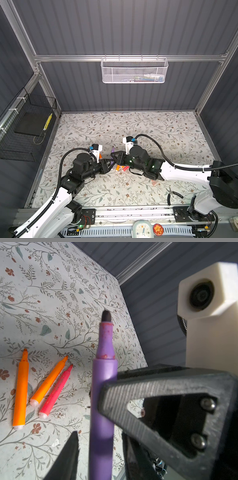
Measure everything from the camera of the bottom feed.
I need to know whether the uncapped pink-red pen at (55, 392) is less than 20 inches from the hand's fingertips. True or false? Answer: True.
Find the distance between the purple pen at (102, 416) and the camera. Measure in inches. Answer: Approx. 3.0 inches.
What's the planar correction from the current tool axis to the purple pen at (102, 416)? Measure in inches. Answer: Right by 0.1 inches; up by 1.1 inches.
